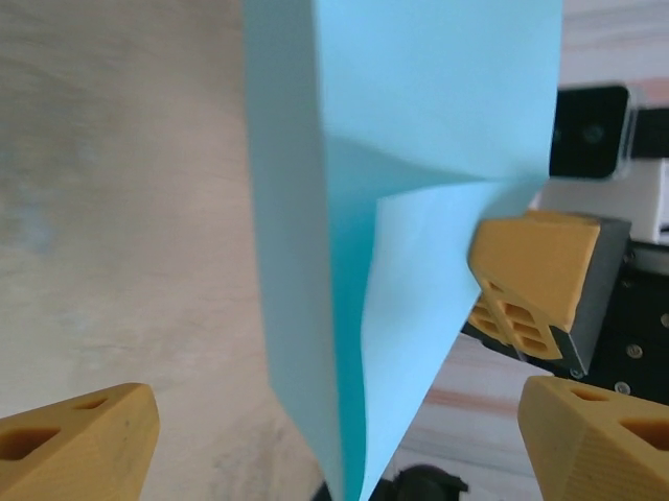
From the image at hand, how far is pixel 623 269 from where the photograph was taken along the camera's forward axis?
168 mm

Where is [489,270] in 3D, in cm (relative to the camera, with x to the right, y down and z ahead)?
(4.9, 0.7, 12.6)

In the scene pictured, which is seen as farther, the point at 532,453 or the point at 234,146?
the point at 234,146

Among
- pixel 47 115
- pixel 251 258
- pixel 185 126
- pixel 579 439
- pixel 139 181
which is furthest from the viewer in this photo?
pixel 251 258

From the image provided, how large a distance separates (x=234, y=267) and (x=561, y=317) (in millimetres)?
221

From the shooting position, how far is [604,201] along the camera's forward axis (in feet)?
0.59

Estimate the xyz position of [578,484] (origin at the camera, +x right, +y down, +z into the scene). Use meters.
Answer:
(0.045, 0.043, 0.073)

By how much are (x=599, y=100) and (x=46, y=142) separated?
0.23 metres

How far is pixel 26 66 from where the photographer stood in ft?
0.53

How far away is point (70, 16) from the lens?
175 millimetres

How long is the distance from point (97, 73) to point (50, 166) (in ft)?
0.17

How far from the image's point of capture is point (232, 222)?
290 millimetres

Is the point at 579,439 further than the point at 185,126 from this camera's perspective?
No

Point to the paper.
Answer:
(418, 125)

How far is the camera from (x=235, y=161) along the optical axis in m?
0.29

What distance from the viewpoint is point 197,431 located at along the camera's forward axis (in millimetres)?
264

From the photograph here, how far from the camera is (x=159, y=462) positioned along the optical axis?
0.23m

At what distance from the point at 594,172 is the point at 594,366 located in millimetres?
83
